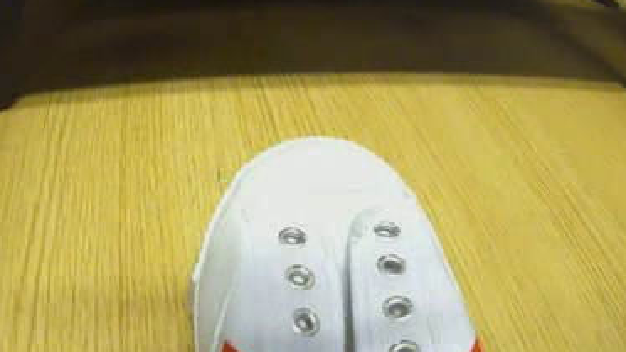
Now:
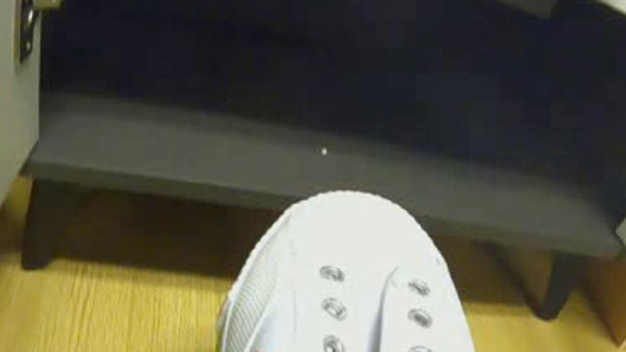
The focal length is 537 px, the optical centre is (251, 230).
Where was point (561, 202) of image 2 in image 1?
out of view
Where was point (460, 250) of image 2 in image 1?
[520, 34]
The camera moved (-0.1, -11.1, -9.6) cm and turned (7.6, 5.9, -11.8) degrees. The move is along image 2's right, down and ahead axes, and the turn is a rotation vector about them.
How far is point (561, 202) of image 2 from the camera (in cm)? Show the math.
Match in image 1: out of view, so can't triangulate
Estimated depth ≈ 38.5 cm
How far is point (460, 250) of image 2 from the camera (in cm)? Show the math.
Match in image 1: (520, 34)
Lens distortion: too large to triangulate
Estimated depth ≈ 52.5 cm
